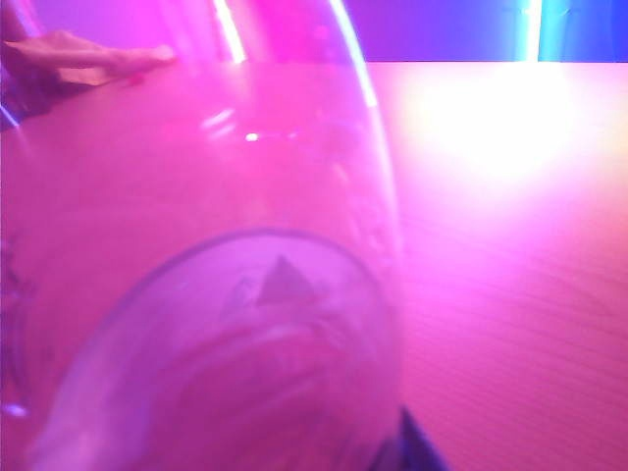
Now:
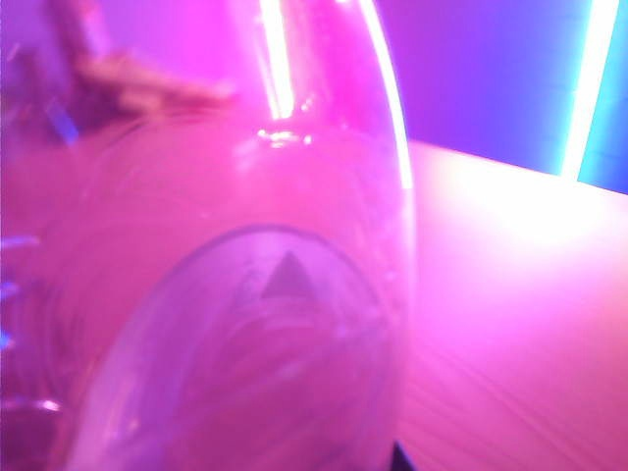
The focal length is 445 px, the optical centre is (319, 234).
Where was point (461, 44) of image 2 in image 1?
out of view
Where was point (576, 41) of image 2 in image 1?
out of view
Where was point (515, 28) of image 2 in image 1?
out of view
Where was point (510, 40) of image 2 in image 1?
out of view
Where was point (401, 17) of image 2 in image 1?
out of view
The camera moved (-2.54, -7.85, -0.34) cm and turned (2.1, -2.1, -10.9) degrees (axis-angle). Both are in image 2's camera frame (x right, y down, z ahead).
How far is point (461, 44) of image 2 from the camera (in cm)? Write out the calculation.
In image 1: out of view, so can't triangulate
Depth ≈ 178.5 cm
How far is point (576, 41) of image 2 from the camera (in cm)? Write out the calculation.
In image 1: out of view, so can't triangulate
Depth ≈ 149.8 cm
